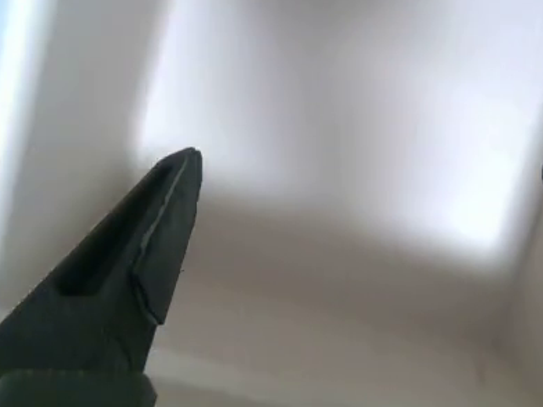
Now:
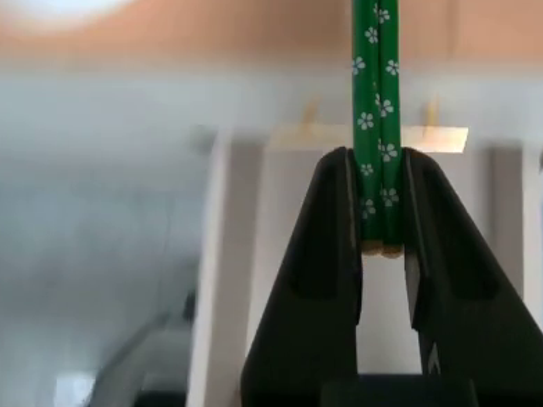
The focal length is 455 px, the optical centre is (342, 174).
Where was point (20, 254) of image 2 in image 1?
out of view
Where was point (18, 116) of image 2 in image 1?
out of view
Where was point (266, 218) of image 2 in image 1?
out of view
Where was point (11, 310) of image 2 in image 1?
out of view
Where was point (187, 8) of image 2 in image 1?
out of view
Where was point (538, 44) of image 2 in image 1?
out of view
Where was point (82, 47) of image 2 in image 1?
out of view
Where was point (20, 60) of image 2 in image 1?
out of view
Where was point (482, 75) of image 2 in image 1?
out of view
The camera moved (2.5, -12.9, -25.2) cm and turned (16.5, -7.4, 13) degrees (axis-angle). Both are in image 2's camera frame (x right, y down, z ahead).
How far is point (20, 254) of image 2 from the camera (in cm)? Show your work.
Same point in image 1: out of view, so can't triangulate
Estimated depth ≈ 106.8 cm
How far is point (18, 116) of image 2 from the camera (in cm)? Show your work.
Same point in image 1: out of view, so can't triangulate
Estimated depth ≈ 35.9 cm
